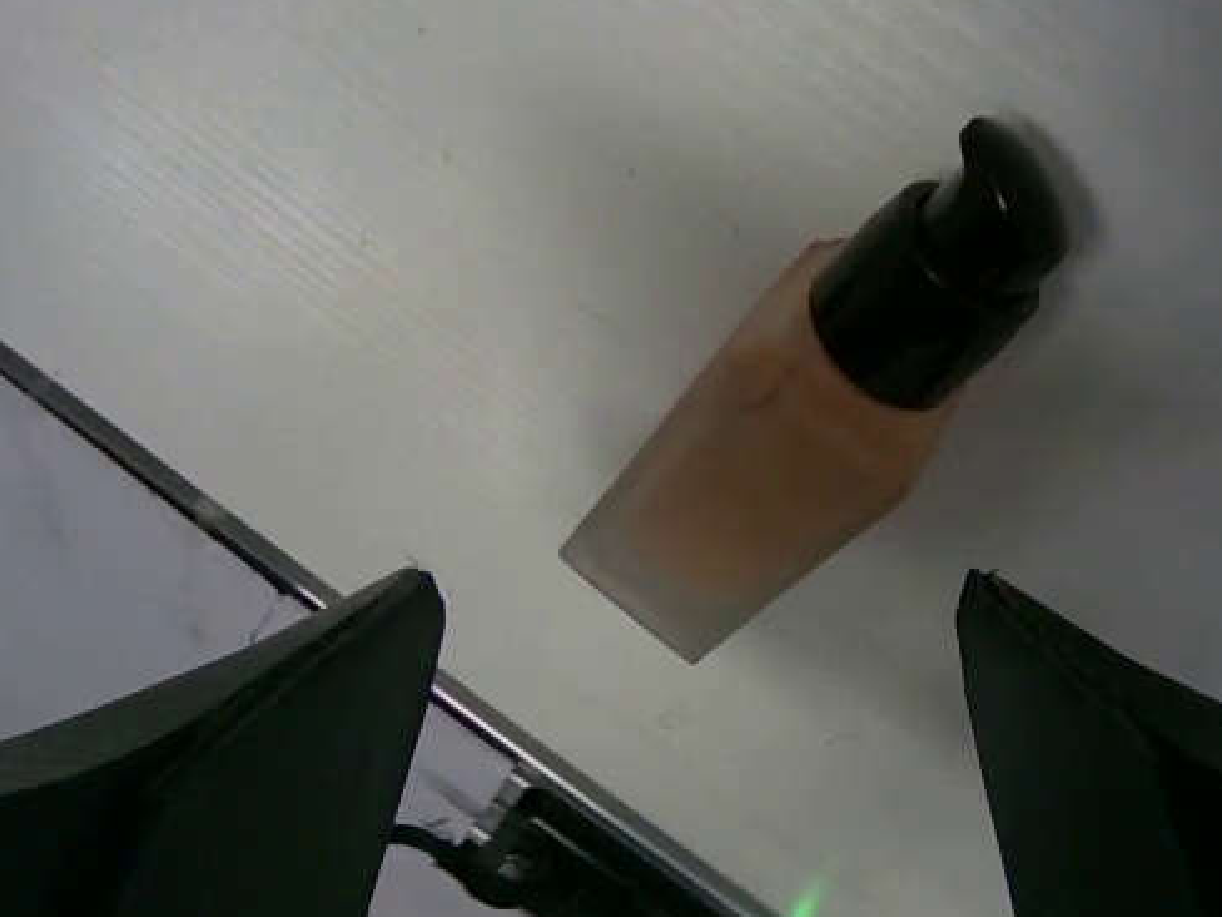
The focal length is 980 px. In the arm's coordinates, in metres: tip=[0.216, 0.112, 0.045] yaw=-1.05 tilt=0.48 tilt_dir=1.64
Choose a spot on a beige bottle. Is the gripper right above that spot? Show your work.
Beige bottle: pixel (820, 412)
Going straight down, the gripper lands at: (718, 563)
Error right in the picture ~ 0.016 m
Error up in the picture ~ 0.034 m
Picture right, in the arm's axes = (cos(yaw), sin(yaw)) = (cos(-1.05), sin(-1.05)) = (0.498, -0.867)
Picture up, in the arm's axes = (-sin(yaw), cos(yaw)) = (0.867, 0.498)
Move = error right * picture right + error up * picture up = 0.016 * (0.498, -0.867) + 0.034 * (0.867, 0.498) = (0.037, 0.003) m
Goal = tip + move = (0.216, 0.112) + (0.037, 0.003) = (0.253, 0.115) m
Distance to move = sqrt(0.037**2 + 0.003**2) = 0.037 m
Lined up (within 0.02 m)? 0.037 >= 0.02, so no
